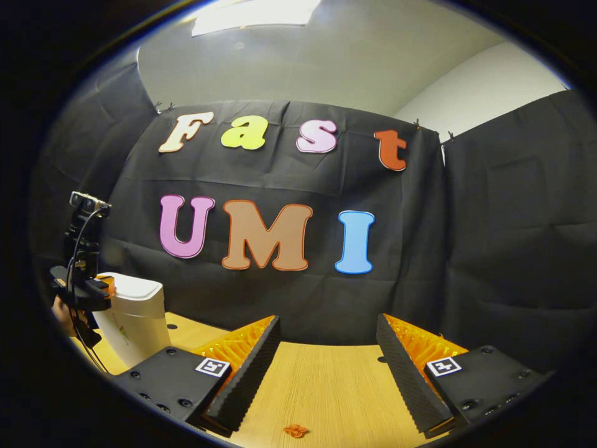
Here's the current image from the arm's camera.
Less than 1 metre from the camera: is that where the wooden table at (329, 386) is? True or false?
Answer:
true
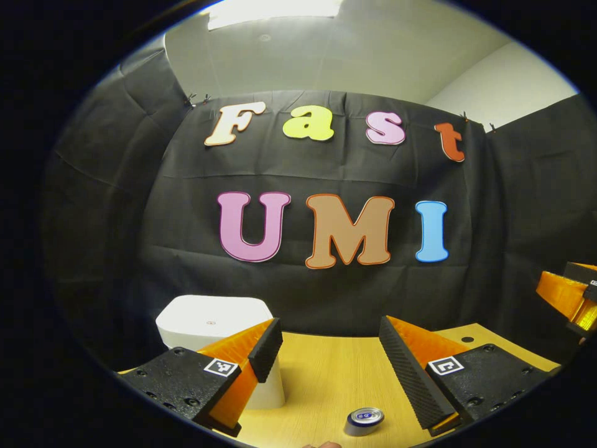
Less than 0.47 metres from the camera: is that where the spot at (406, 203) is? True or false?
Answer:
false
